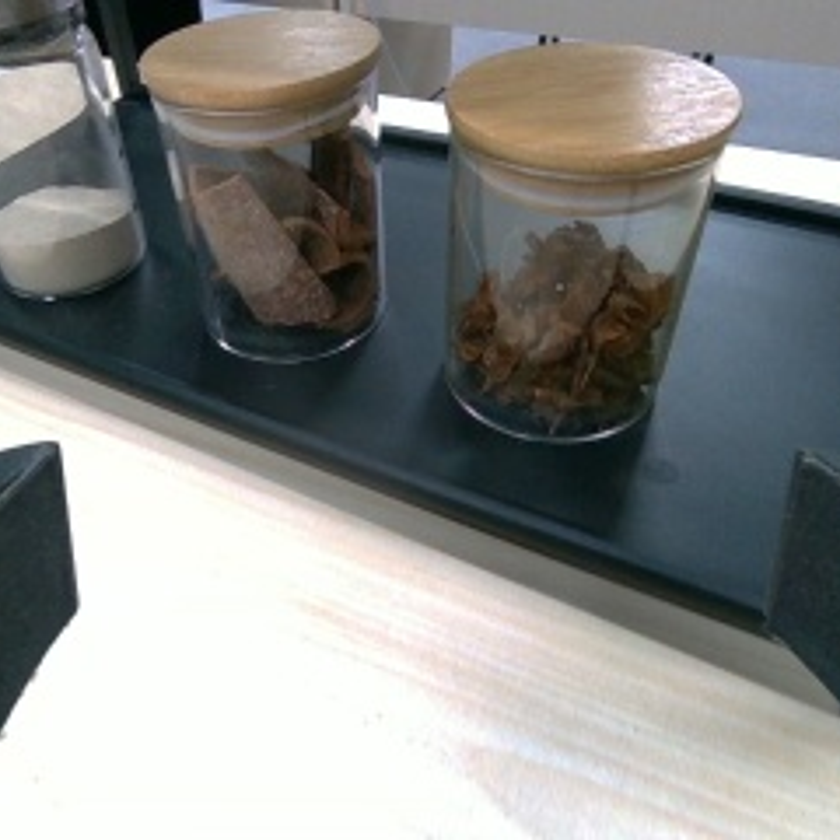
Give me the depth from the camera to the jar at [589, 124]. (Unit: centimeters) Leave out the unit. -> 16.7
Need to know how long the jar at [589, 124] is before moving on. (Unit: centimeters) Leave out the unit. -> 10.3
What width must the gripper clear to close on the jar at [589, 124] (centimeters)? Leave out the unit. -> 5.8
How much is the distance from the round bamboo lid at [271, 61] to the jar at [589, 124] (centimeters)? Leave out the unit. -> 8.7
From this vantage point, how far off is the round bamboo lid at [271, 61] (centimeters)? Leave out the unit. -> 20.2
